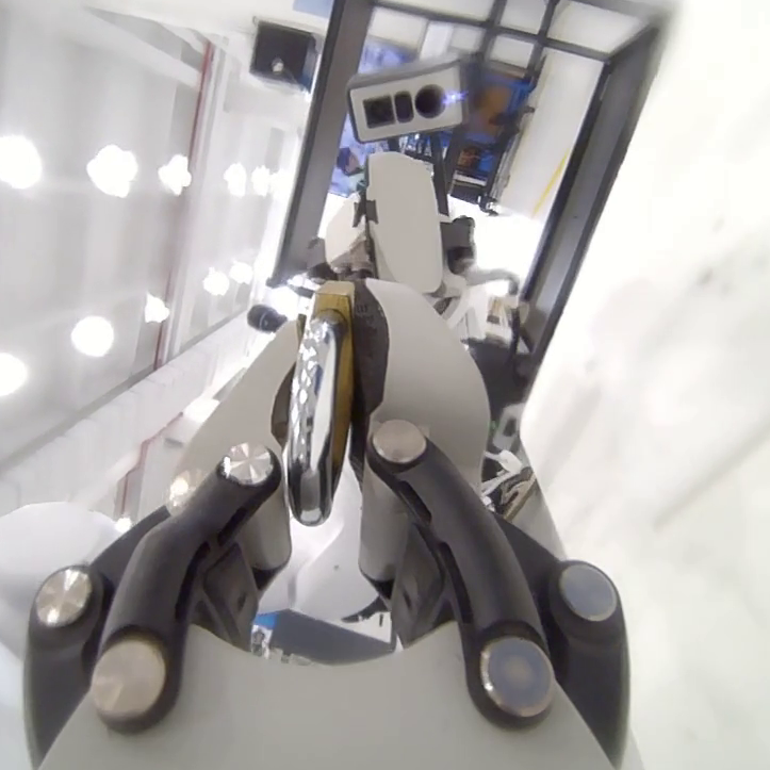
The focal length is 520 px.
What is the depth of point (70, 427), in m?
5.06
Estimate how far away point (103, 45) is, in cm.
401.3
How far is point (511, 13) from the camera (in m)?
1.17
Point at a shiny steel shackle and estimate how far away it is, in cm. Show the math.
Position in the image: (317, 400)
Opposite edges: (290, 400), (351, 406)
Span in pixels = √((351 − 290)² + (406 − 400)²) = 61 px
Real span ≈ 1.3 cm
Depth = focal length × real span / span in pixels = 520 × 1.3 / 61 = 11.1 cm
